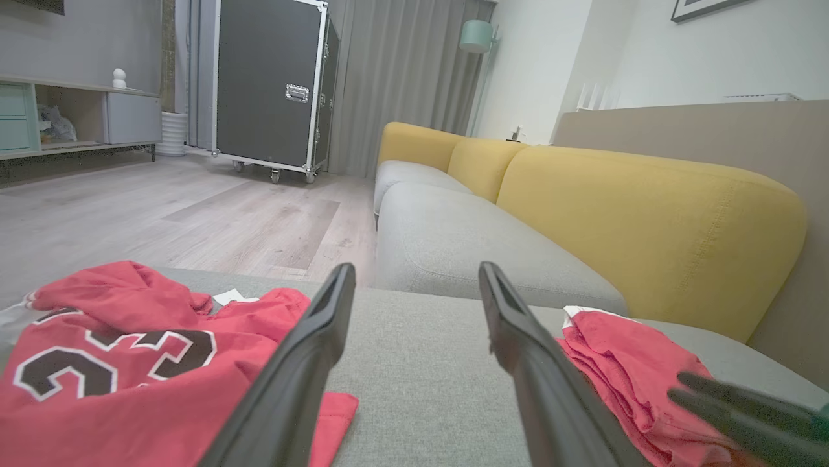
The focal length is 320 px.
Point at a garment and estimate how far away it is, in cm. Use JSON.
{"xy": [131, 373], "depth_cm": 18.2}
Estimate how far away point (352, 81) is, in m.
3.225
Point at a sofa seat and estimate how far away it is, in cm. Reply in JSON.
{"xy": [444, 231], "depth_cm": 83.2}
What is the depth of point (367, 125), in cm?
338.8
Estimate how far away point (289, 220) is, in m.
1.718
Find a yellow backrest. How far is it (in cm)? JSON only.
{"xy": [683, 227], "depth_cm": 68.7}
